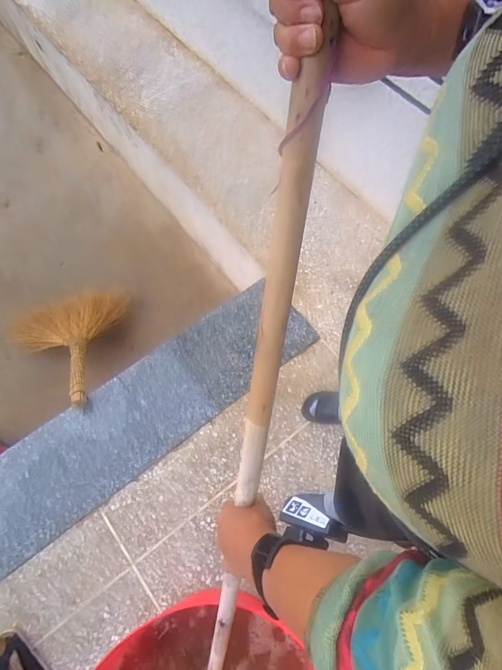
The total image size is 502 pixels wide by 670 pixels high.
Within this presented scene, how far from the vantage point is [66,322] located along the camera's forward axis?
1.69 m

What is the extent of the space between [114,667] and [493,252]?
0.96 metres

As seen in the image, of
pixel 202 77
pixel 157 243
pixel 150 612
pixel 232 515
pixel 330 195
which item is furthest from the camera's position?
pixel 157 243

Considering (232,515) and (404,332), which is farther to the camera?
(232,515)

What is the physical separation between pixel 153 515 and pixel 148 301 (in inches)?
44.87

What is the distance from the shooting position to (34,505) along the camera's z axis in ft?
3.64

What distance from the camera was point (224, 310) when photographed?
1.33m

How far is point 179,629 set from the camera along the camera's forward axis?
77.7 centimetres

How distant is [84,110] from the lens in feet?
7.23

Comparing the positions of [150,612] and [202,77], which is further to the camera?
[202,77]

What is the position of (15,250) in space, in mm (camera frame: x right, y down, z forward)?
(-1186, -423, 2034)

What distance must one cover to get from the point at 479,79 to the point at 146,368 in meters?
1.19

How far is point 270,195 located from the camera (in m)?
1.49

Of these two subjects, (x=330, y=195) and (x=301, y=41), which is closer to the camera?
(x=301, y=41)

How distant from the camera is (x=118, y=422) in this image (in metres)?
1.20

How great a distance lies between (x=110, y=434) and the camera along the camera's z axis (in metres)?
1.19

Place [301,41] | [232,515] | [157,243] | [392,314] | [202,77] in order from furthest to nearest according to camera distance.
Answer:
1. [157,243]
2. [202,77]
3. [232,515]
4. [301,41]
5. [392,314]

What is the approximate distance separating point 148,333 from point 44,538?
96.5 cm

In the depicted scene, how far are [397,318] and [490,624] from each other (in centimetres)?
13.2

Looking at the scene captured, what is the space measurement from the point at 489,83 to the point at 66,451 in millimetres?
1281

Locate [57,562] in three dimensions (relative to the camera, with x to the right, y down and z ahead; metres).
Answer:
(-0.515, 0.611, 1.050)

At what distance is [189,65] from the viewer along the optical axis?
1781 mm

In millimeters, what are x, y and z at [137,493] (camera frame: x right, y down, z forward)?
(-322, 451, 1107)
